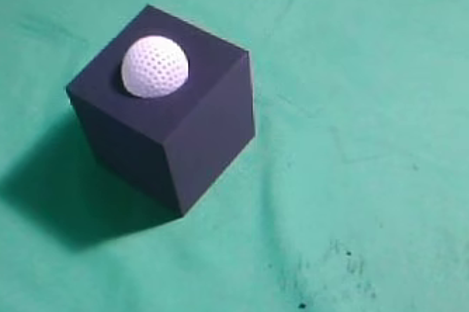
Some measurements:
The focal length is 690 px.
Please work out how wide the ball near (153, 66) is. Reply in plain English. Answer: Approximately 3.9 centimeters.
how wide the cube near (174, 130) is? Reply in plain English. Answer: 11.3 centimeters wide.
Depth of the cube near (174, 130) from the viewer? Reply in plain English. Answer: Estimated at 38.2 centimeters.
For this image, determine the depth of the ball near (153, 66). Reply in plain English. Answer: It's about 39.1 centimeters away.
